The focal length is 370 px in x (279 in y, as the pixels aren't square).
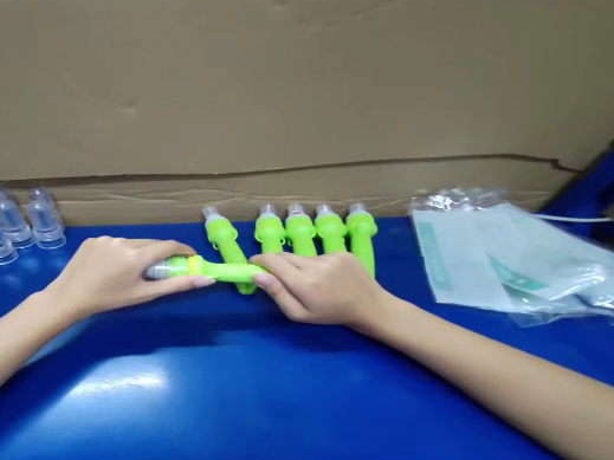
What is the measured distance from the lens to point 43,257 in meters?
0.42

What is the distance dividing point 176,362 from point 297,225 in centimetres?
26.4

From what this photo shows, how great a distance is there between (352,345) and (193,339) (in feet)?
0.45

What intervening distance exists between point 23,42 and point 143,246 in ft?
0.84

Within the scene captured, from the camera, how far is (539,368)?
0.32m

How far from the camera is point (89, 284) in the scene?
0.25m

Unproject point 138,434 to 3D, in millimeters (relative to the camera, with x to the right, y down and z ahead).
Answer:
(-111, 193, 223)

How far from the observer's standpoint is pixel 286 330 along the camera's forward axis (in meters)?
0.34

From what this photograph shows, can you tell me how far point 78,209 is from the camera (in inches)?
17.32

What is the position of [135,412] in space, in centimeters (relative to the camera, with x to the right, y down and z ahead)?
(-11.9, 17.8, 23.4)

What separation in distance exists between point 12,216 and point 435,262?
1.607 ft

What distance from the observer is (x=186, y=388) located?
0.869ft

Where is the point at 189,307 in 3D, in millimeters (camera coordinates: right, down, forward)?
(-107, 95, 346)

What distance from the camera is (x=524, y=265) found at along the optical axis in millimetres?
510

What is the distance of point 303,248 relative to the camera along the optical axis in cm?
45.7

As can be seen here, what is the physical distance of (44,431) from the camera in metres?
0.20
